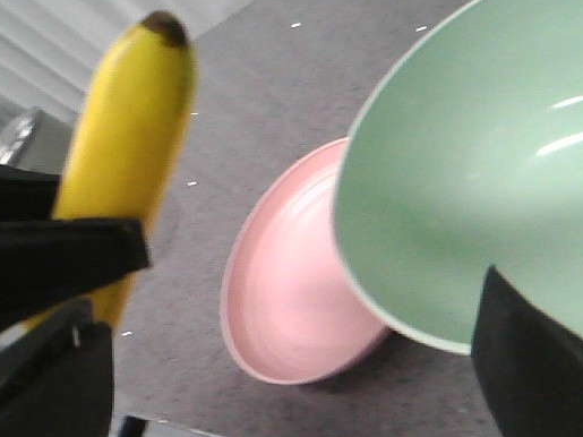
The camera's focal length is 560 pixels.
- Direction check: does moving the banana seen at [130, 129] to the bowl seen at [496, 148] mean going left or right in the image?
- Right.
- When the bowl seen at [496, 148] is moved over to the banana seen at [130, 129], does it end up farther from the camera or closer to it?
- Closer.
- Quick check: is the banana seen at [130, 129] too wide for fingers that open to 20 mm?
- Yes.
